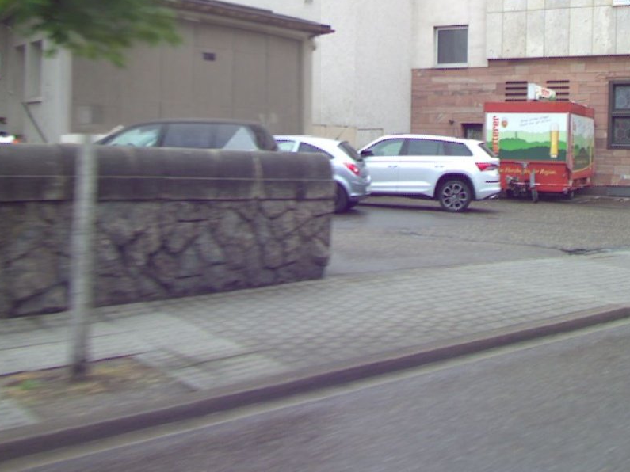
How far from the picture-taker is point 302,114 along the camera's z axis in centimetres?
1978

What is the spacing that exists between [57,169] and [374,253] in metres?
4.57

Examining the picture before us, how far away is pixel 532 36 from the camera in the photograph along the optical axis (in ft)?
85.0

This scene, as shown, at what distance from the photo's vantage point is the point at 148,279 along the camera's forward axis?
7217 millimetres

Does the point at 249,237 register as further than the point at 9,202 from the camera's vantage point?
Yes

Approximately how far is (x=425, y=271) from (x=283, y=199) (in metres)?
2.07

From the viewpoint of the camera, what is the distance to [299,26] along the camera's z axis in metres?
19.4

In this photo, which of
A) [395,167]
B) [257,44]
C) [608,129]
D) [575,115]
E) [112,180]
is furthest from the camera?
[608,129]

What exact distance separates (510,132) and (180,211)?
16.8 meters

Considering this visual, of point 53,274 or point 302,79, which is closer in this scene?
point 53,274

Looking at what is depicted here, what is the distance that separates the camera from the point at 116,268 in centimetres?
699

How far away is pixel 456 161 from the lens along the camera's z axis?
56.5ft

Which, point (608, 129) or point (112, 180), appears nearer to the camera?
point (112, 180)

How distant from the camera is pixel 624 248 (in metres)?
12.2

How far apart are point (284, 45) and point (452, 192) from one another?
223 inches

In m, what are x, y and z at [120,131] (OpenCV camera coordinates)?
(-3.36, -1.75, 13.62)

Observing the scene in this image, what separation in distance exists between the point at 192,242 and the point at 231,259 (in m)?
0.47

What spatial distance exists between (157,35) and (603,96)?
15.1 metres

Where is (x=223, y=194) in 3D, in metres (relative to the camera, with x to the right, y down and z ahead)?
(-0.88, -0.39, 7.62)

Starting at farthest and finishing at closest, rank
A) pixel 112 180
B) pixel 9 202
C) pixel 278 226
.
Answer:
1. pixel 278 226
2. pixel 112 180
3. pixel 9 202

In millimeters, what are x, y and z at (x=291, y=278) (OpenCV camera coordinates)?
(-240, 411, 8217)

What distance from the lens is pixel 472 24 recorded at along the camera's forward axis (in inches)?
1071

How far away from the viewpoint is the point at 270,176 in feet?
25.9
